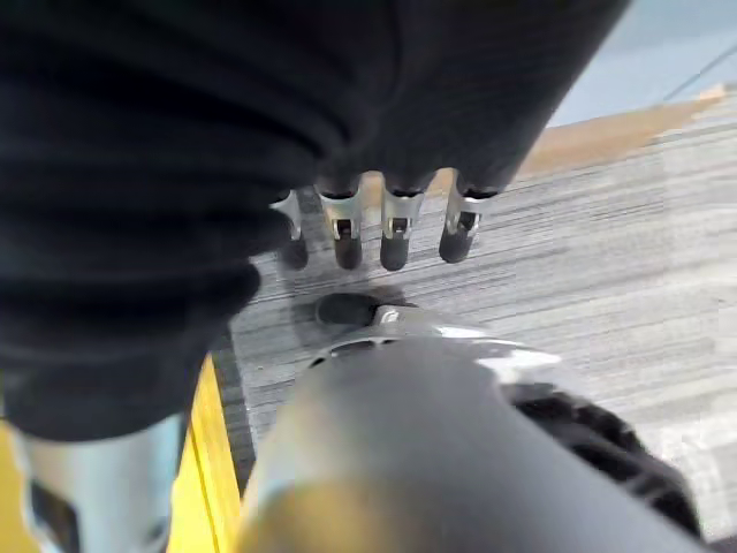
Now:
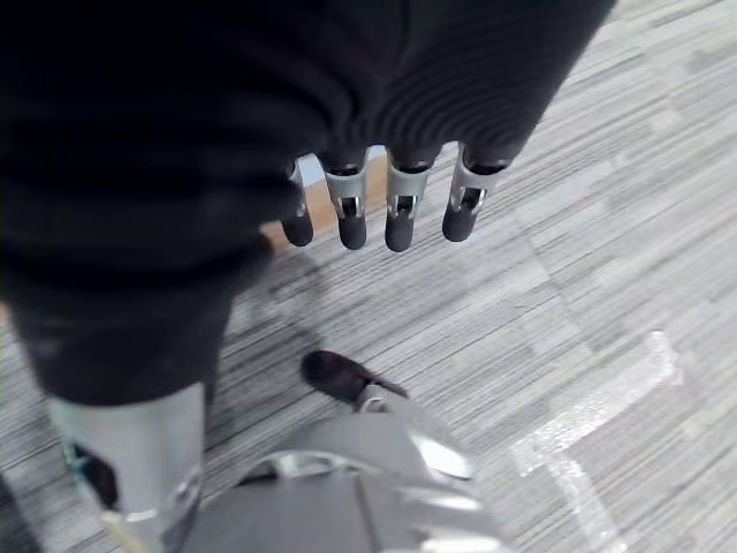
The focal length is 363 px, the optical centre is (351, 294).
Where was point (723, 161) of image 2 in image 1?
out of view
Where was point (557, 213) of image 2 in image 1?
out of view
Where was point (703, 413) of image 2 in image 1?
out of view
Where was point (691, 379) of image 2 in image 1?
out of view
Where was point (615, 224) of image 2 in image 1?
out of view
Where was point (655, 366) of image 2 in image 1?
out of view
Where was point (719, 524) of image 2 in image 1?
out of view
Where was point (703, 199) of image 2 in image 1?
out of view
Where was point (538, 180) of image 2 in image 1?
out of view
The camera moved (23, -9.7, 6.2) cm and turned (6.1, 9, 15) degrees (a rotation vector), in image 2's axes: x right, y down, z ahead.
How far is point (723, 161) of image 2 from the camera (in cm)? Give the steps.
In image 1: out of view, so can't triangulate
Depth ≈ 69.6 cm
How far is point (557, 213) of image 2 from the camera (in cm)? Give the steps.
In image 1: out of view, so can't triangulate
Depth ≈ 66.2 cm
